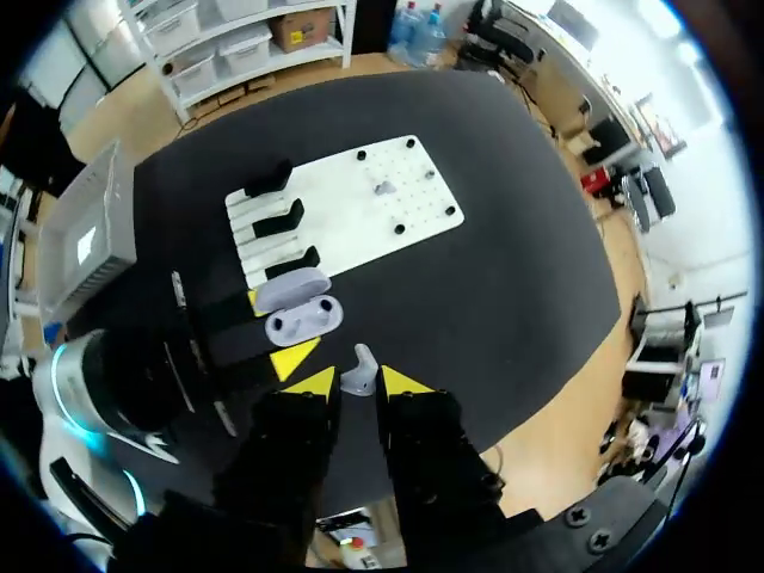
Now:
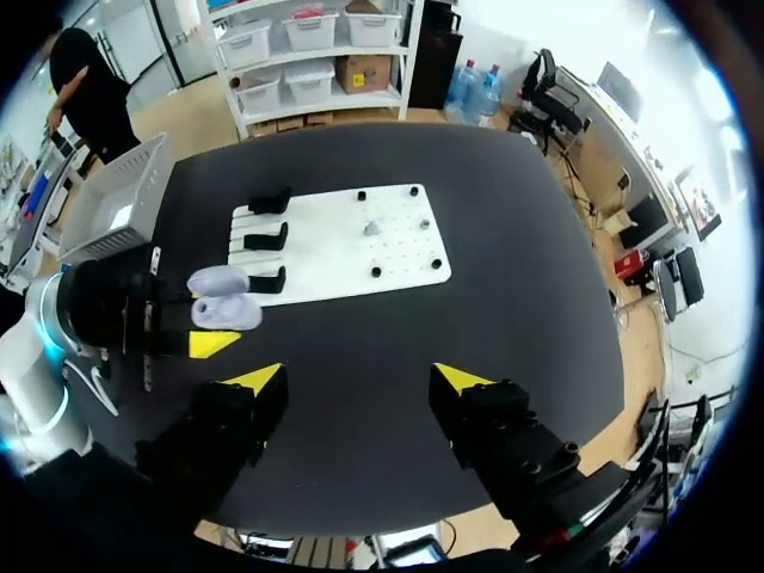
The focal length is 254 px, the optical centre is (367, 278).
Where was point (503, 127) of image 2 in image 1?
[451, 62]
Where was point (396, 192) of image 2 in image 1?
[394, 146]
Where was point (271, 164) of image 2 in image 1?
[250, 139]
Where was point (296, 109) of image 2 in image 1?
[235, 79]
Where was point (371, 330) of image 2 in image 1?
[408, 286]
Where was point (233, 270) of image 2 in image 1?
[307, 271]
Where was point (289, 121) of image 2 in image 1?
[230, 92]
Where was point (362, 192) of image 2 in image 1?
[361, 152]
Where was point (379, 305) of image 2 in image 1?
[408, 260]
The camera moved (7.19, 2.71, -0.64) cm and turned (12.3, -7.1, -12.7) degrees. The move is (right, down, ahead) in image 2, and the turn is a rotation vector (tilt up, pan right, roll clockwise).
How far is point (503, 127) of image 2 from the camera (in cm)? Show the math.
Same point in image 1: (451, 62)
Lens distortion: too large to triangulate
Estimated depth ≈ 155.2 cm
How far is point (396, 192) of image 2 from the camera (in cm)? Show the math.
Same point in image 1: (394, 146)
Lens distortion: too large to triangulate
Estimated depth ≈ 36.1 cm
